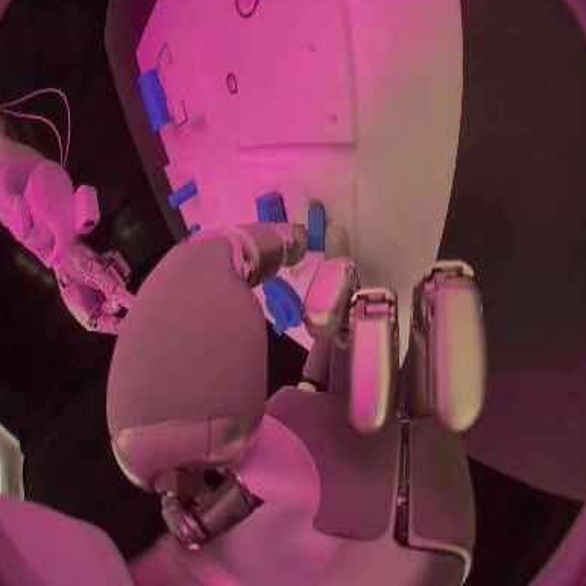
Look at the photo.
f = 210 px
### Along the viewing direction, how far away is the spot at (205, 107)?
14.8 cm

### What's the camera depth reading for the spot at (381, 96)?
7.7 cm

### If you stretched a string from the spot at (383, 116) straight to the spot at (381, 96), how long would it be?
0.8 cm

